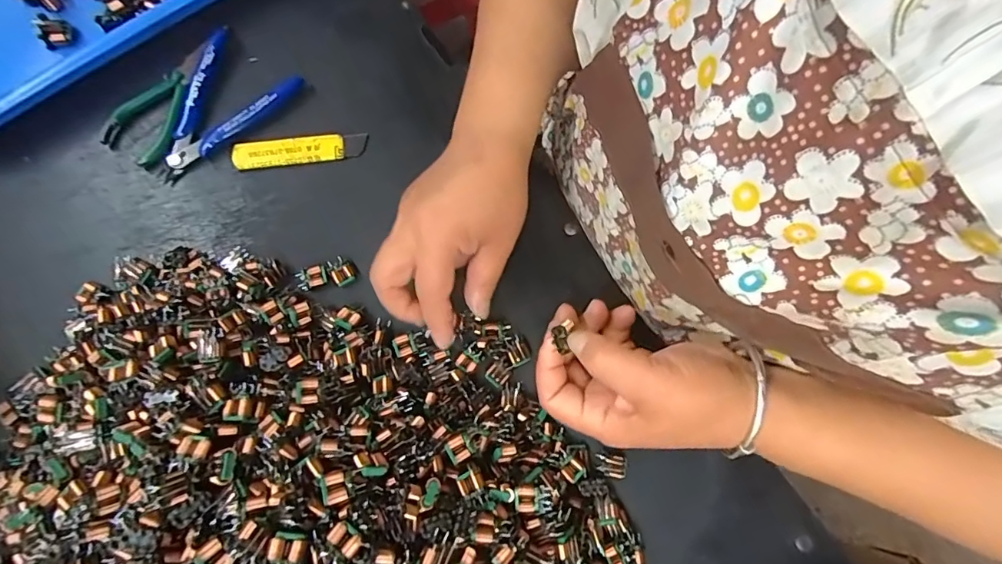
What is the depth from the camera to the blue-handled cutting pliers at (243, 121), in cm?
36.5
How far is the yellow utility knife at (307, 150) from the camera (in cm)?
36.3
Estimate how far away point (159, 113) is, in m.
0.364
